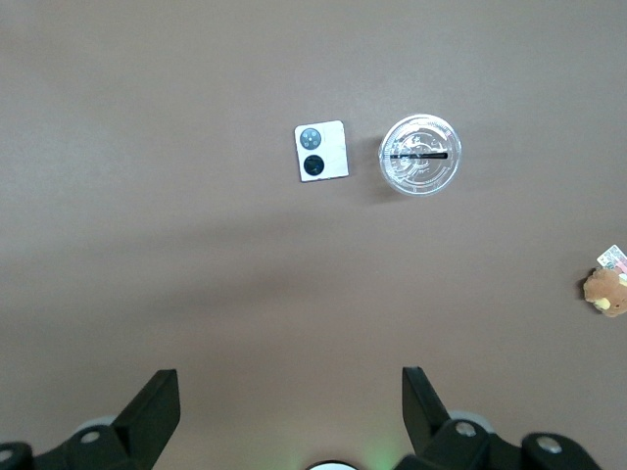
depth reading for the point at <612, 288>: 23.4 inches.
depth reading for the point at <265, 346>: 25.9 inches.
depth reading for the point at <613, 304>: 23.5 inches.
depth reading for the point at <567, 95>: 22.3 inches.
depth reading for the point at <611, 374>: 25.7 inches.
